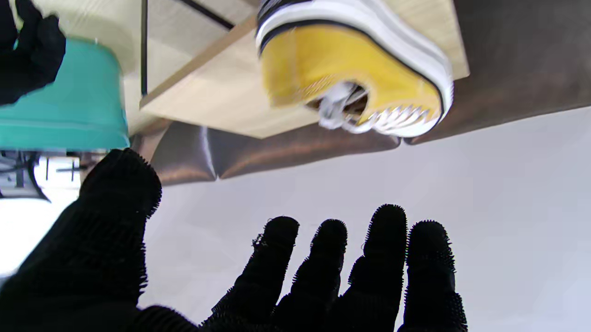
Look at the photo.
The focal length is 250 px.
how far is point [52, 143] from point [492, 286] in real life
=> roughly 66.5 cm
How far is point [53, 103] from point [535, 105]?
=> The distance is about 57.1 cm.
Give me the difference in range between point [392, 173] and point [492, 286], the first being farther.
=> Approximately 7.7 cm.
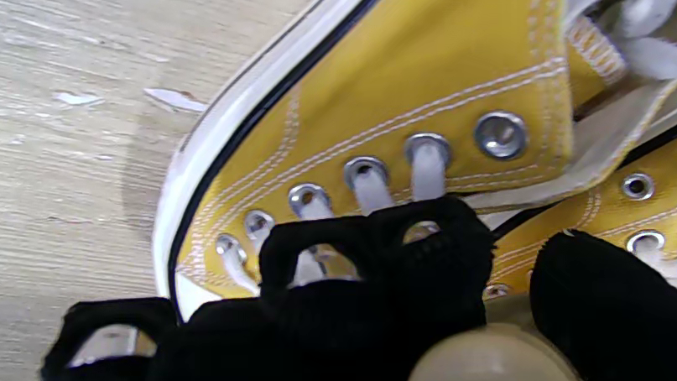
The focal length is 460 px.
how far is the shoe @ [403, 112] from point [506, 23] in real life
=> roughly 2.7 cm
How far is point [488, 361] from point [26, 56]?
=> The distance is about 14.8 cm.
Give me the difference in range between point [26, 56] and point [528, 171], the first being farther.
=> Approximately 3.3 cm.
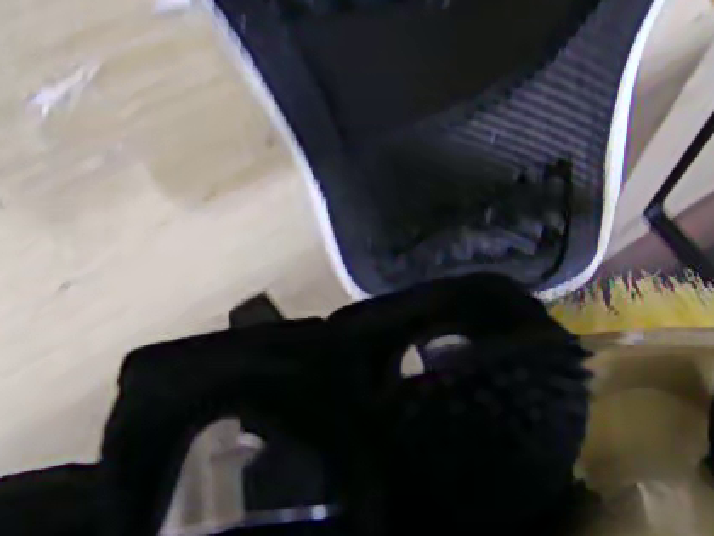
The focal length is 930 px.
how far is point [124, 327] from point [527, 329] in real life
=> roughly 19.1 cm
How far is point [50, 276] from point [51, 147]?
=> The distance is about 4.6 cm.
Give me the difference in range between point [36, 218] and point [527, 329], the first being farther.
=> Approximately 10.3 cm.
